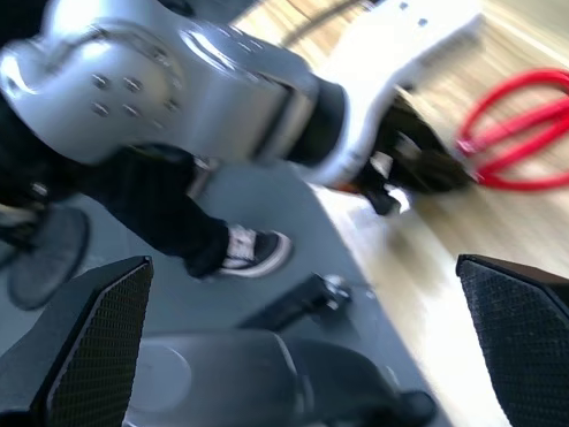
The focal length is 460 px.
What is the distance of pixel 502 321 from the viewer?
0.088 meters

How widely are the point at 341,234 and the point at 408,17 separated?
6.01 inches

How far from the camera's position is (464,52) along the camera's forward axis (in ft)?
0.754

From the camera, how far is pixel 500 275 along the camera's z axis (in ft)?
0.290

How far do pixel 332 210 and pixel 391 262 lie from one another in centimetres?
6.5

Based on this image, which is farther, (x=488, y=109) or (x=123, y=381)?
(x=488, y=109)

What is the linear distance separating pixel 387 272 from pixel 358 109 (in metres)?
0.118

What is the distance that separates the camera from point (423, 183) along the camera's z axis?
26.6 centimetres

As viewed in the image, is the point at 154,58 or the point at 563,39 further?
the point at 563,39

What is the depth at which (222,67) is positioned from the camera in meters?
0.189

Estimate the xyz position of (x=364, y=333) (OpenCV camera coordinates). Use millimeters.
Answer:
(183, 276, 1047)

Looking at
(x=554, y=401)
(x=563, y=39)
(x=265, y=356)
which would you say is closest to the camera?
(x=554, y=401)

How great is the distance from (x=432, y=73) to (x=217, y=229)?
1028 mm

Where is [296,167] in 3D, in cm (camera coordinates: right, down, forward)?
(0.7, -2.6, 25.8)

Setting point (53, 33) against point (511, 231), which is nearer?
point (53, 33)

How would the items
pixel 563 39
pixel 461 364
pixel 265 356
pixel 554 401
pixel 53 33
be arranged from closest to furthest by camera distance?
pixel 554 401 < pixel 53 33 < pixel 461 364 < pixel 563 39 < pixel 265 356

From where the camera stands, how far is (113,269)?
8.5 cm

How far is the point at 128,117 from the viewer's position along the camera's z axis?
18.9cm

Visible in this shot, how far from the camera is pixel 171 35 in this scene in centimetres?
18.0

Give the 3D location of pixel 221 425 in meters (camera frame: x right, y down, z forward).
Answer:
(-0.052, 0.177, 0.371)

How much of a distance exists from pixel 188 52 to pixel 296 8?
1.255 ft

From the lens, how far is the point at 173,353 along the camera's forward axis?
37.6cm

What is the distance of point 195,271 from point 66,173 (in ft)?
3.419
